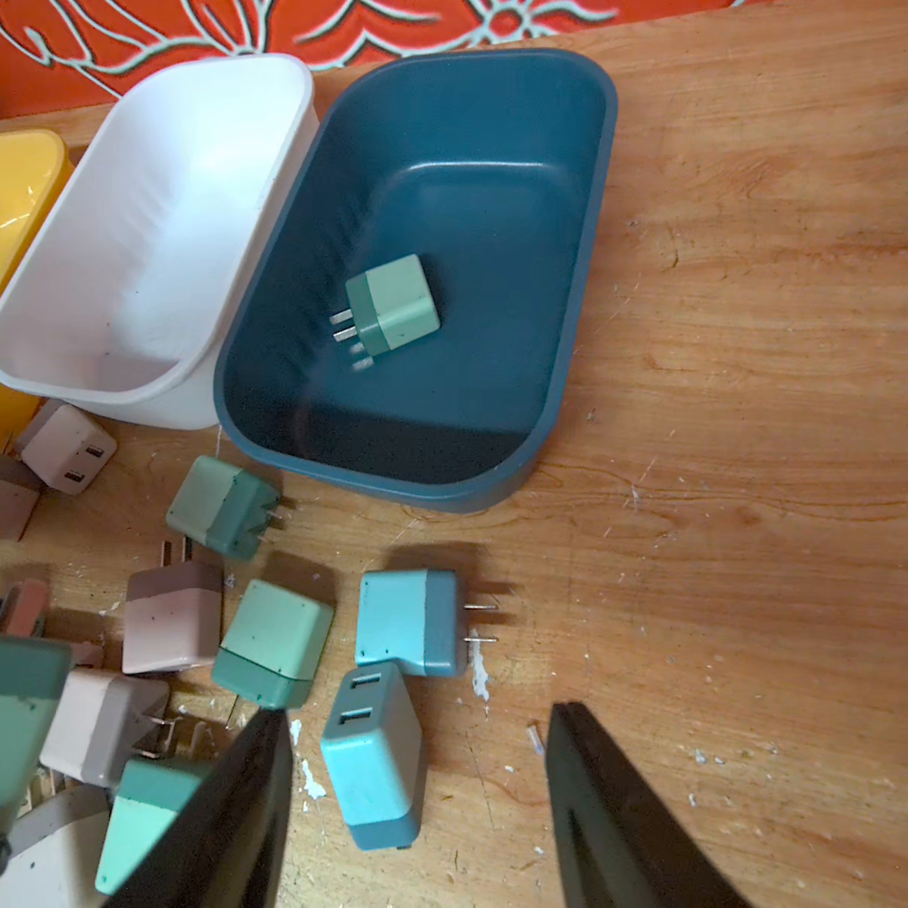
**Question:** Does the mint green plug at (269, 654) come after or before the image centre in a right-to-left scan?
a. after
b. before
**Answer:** a

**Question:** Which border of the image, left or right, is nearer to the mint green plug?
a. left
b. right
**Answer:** a

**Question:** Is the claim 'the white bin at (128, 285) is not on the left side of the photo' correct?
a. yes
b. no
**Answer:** b

